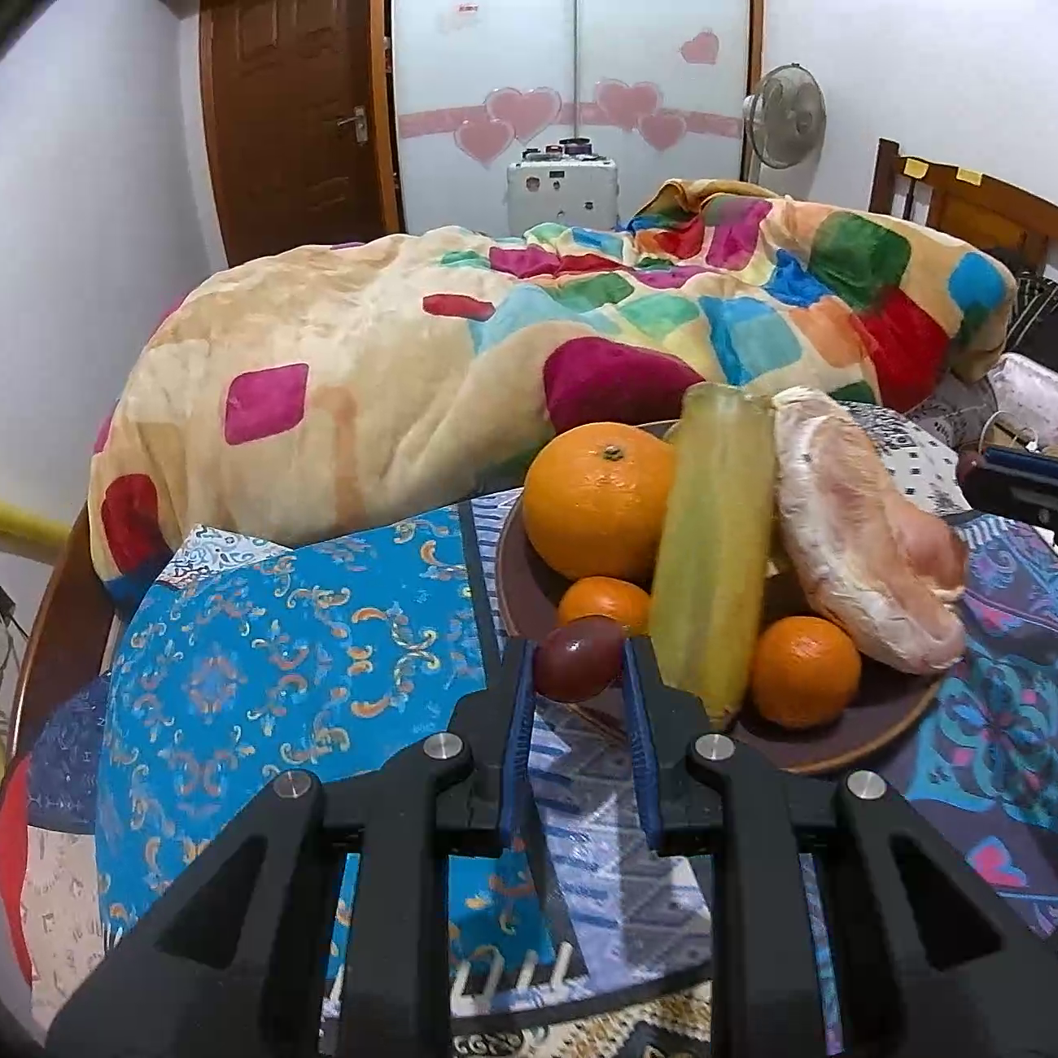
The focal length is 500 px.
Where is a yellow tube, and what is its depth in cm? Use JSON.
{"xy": [712, 556], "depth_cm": 13.8}
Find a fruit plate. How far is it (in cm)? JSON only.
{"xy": [889, 703], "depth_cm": 14.0}
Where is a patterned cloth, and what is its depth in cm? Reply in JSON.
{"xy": [324, 391], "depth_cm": 39.5}
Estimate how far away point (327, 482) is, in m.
0.372
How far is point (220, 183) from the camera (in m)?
1.492
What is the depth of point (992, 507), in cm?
14.2
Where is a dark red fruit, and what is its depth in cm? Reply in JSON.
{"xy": [577, 662], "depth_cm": 11.5}
